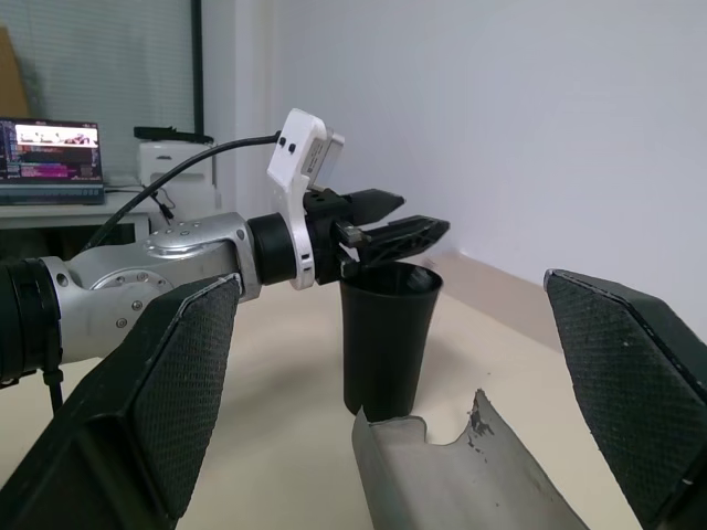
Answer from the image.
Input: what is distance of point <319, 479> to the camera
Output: ~288mm.
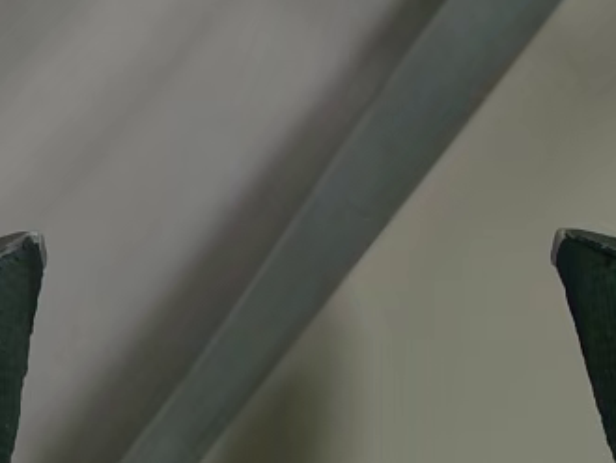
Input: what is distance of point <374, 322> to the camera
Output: ~144mm.
